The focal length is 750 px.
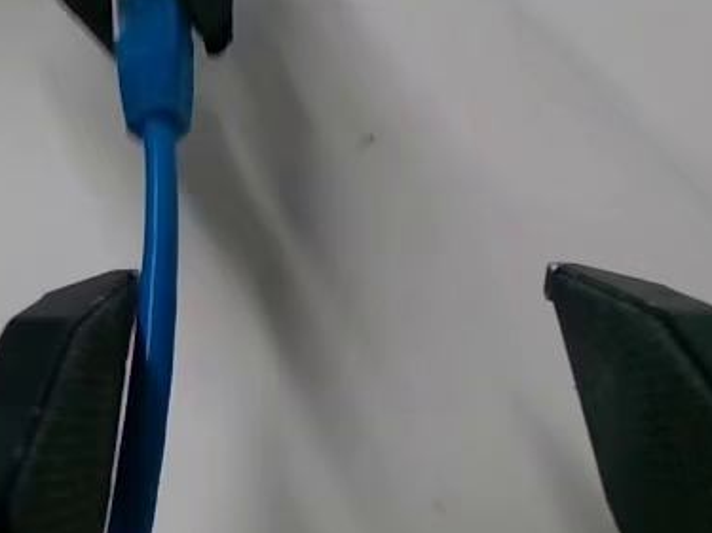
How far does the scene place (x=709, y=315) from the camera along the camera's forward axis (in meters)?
0.081

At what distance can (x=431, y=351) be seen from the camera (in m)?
0.189

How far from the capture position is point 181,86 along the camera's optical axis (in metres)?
0.122

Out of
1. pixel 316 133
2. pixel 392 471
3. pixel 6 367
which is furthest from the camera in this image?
pixel 316 133

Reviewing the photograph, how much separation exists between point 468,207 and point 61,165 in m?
0.116

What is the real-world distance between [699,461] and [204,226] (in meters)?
0.151

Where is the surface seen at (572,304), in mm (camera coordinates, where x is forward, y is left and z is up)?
(99, -27, -5)

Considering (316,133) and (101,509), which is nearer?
(101,509)

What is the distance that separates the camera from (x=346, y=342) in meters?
0.189

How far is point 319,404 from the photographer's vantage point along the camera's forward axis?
0.595 feet

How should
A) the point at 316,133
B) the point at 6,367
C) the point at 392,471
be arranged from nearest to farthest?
1. the point at 6,367
2. the point at 392,471
3. the point at 316,133

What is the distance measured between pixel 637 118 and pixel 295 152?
102 millimetres

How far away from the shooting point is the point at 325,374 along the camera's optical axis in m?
0.185

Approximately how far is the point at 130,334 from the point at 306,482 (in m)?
0.092

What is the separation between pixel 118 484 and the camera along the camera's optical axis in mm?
87

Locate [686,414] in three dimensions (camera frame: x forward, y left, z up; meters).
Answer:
(0.075, -0.031, -0.014)

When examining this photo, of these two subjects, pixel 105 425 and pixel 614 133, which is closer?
pixel 105 425

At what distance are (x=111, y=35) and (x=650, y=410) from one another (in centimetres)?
11.0

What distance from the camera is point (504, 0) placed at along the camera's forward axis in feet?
0.823

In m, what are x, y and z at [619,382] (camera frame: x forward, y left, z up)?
(0.088, -0.029, -0.013)

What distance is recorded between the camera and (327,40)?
238 mm

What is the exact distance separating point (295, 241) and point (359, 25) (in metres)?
0.084
